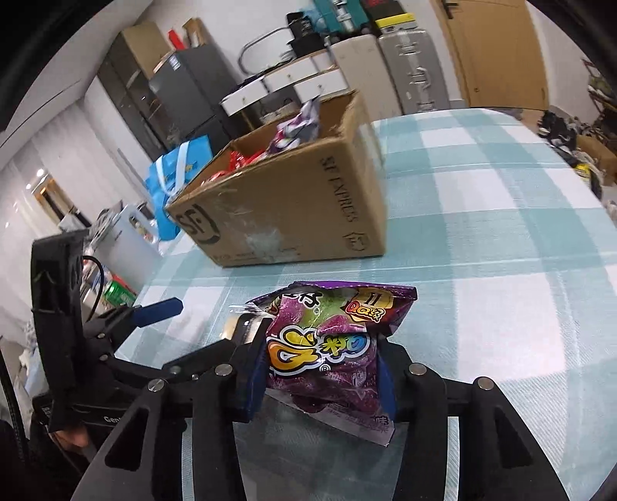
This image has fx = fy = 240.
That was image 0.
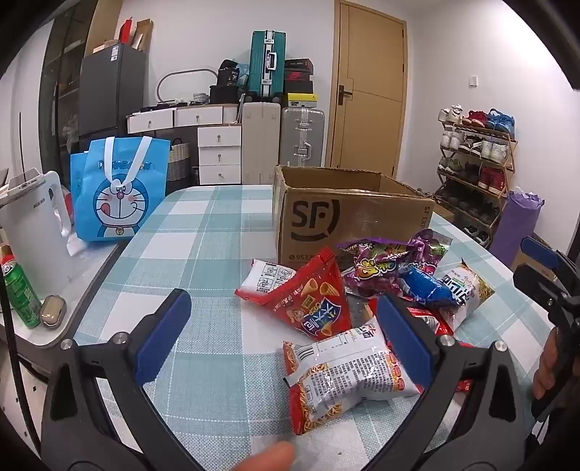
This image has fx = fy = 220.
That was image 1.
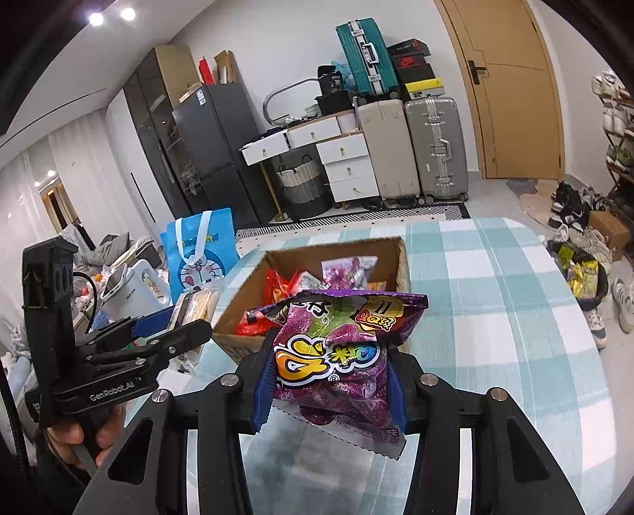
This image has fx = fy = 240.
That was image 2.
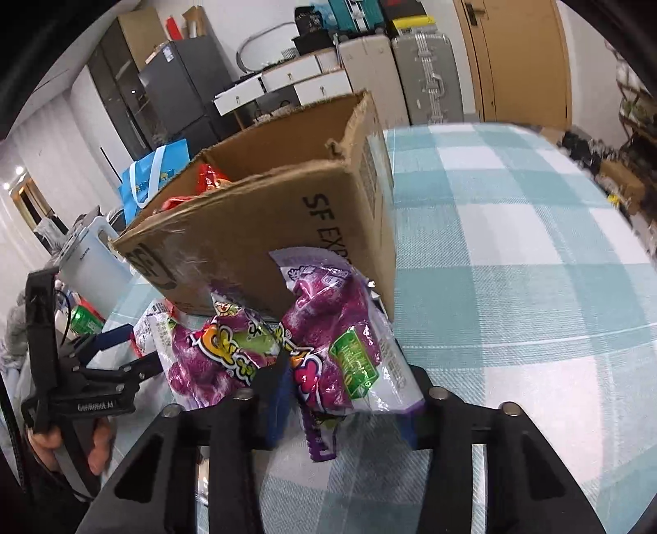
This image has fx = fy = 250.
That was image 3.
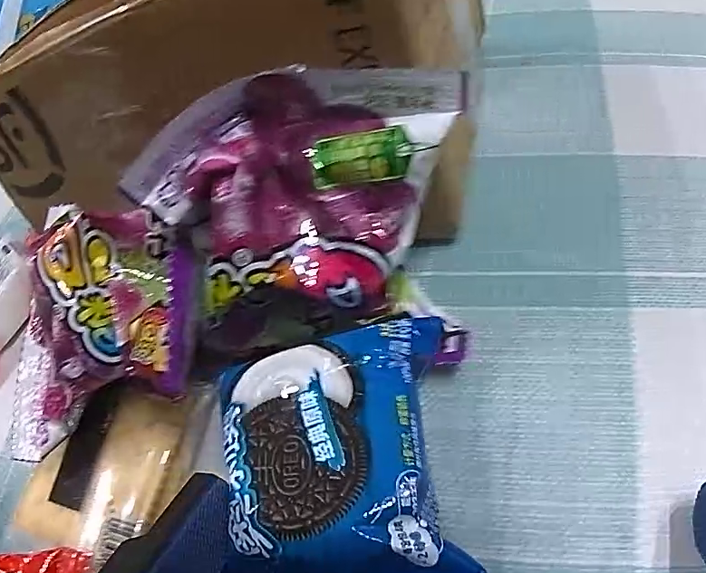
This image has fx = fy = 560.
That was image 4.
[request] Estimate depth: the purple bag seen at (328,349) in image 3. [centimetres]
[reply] The camera is 9.8 cm from the purple bag seen at (328,349) in image 3.
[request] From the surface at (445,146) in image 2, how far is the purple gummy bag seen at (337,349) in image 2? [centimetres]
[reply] approx 174.5 cm
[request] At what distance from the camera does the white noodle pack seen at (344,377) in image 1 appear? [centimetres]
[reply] 15.3 cm or so.
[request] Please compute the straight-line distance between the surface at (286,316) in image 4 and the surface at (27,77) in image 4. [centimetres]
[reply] Around 13.5 cm.
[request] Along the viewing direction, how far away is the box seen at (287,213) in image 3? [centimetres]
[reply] It's roughly 9.3 cm from the lens.
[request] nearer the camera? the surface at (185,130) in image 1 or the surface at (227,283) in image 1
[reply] Looks like the surface at (227,283) in image 1.
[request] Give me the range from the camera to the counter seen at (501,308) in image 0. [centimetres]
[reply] The depth is 12.5 cm.
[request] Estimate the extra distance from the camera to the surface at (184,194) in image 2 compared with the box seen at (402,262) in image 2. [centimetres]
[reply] About 219.5 cm.
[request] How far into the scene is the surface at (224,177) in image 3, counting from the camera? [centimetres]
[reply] Somewhere near 23.9 cm.
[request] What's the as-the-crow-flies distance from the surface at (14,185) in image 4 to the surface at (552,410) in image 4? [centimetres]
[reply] I'd say 24.3 cm.
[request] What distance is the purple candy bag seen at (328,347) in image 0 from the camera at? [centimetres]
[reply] 10.0 cm.
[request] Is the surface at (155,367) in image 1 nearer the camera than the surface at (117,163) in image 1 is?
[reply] yep
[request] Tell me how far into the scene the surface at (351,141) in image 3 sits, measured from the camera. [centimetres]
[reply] About 8.4 cm from the camera.
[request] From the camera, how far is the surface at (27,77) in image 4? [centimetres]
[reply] 16.8 cm, roughly.
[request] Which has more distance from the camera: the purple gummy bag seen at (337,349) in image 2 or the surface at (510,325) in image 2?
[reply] The surface at (510,325) in image 2, by depth.
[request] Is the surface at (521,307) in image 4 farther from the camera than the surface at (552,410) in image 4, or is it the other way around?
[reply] The surface at (521,307) in image 4 is the more distant one.
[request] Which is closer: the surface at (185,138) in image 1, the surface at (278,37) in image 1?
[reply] The surface at (278,37) in image 1 is nearer the lens.
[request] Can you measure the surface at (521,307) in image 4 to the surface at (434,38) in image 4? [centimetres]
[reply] I get 8.6 cm.
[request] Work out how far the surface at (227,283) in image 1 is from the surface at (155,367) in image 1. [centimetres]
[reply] Around 26.9 cm.
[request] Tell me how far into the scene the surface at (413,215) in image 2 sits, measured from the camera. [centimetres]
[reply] Close to 161.5 cm.
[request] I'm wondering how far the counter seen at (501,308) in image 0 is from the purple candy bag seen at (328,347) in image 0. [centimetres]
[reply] Approximately 12.3 cm.
